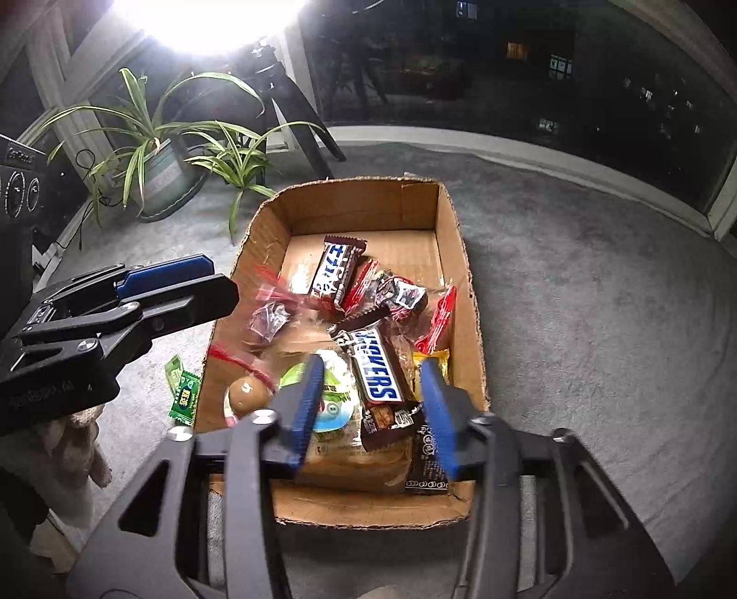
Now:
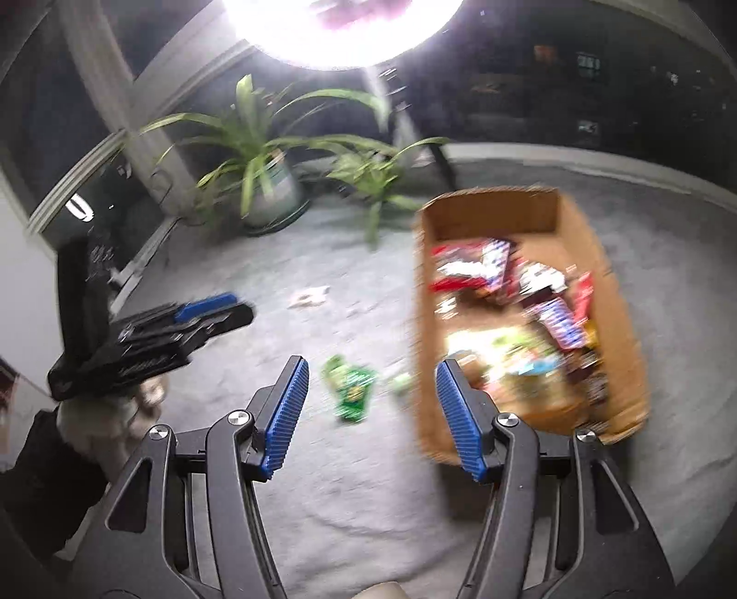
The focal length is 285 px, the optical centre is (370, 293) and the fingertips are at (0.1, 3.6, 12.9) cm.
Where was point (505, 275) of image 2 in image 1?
[348, 283]
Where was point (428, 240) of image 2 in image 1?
[269, 237]
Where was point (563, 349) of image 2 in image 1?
[368, 398]
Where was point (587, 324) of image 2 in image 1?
[441, 353]
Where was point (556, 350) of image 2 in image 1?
[359, 398]
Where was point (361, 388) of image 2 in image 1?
[189, 393]
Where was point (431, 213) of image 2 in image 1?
[277, 205]
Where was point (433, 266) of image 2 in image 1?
[267, 267]
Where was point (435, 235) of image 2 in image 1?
[286, 231]
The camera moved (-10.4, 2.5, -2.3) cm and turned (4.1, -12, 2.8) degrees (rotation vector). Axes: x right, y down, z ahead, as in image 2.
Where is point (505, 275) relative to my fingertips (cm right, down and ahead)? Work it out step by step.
In image 1: (348, 283)
Lens distortion: too large to triangulate
Depth by eye: about 25.5 cm
Right of the camera: about 13.2 cm
Down from the camera: about -1.7 cm
From the fingertips = (right, down, depth) - fingertips = (13.2, -1.7, 25.5) - (0.1, 3.6, 12.9) = (13.1, -5.3, 12.6) cm
Between the fingers? no
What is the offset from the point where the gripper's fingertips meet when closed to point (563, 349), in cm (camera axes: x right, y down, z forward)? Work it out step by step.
In image 1: (368, 398)
Lens distortion: too large to triangulate
Depth by eye: about 16.4 cm
Right of the camera: about 13.6 cm
Down from the camera: about 4.0 cm
From the fingertips = (right, down, depth) - fingertips = (13.6, 4.0, 16.4) - (0.1, 3.6, 12.9) = (13.5, 0.4, 3.5) cm
Between the fingers? no
